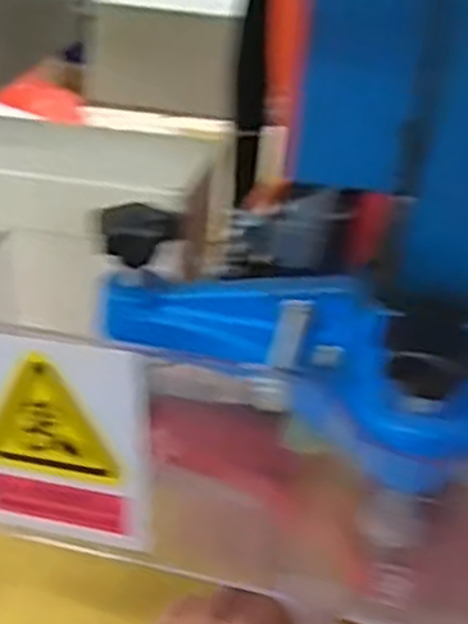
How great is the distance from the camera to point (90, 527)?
0.366m

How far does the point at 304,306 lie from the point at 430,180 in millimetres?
73

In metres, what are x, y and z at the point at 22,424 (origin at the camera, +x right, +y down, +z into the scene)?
(-0.085, 0.046, 0.347)

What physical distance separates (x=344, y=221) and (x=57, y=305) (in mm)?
149

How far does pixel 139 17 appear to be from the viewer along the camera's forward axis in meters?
0.816

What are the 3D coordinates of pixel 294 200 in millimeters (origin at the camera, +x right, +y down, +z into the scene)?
(30, -56, 455)

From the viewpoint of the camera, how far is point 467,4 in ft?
0.921

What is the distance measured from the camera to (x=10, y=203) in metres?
0.486

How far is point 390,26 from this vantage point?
11.35 inches

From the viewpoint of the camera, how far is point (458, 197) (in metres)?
0.306

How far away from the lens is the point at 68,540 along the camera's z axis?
0.370 meters

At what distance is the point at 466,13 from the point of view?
11.09 inches

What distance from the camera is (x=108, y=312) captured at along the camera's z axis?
14.79 inches

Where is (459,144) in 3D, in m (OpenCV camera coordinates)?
(0.073, -0.054, 0.300)
